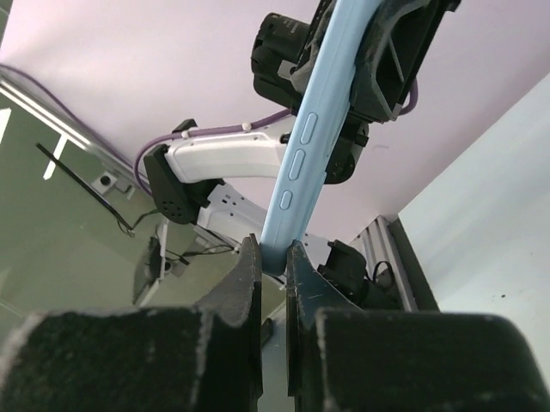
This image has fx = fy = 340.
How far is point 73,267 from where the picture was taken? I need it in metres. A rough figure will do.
The distance from the camera to point 73,267 is 1.06 metres.
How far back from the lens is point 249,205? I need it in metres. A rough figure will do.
Point 249,205 sits 0.50 metres from the camera.
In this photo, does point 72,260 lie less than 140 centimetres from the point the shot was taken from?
yes
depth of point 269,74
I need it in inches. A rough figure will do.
Looking through the camera, point 269,74 is about 11 inches away.
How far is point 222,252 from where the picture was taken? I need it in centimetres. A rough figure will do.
Along the camera's viewing axis, point 222,252 is 92 centimetres out.
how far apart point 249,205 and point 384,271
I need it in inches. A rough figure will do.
Going straight from point 249,205 to point 384,271 covers 11 inches.
